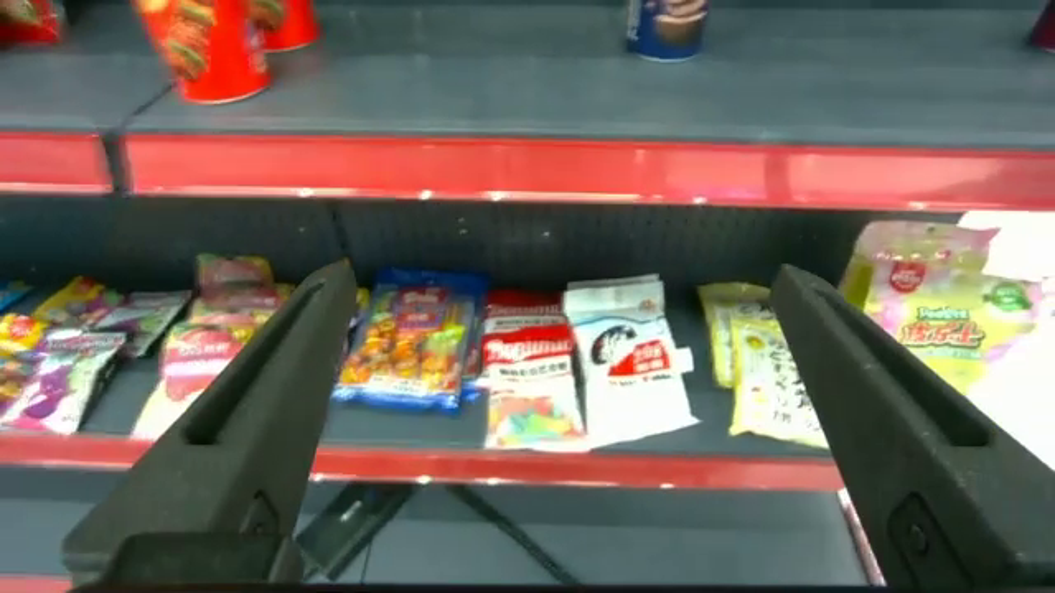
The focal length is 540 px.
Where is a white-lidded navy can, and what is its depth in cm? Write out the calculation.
Pixel: (671, 27)
Opposite edges: (627, 30), (703, 30)
Size in the image = 703 - 627 = 76 px
Real size ≈ 6.4 cm
Depth = focal length × real size / size in the image = 540 × 6.4 / 76 = 45.5 cm
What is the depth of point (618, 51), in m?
0.474
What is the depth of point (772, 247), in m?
0.788
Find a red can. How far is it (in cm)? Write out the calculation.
Pixel: (203, 32)
Opposite edges: (163, 56), (259, 35)
Size in the image = √((259 - 163)² + (56 - 35)²) = 98 px
Real size ≈ 6.7 cm
Depth = focal length × real size / size in the image = 540 × 6.7 / 98 = 36.9 cm
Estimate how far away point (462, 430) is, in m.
0.666
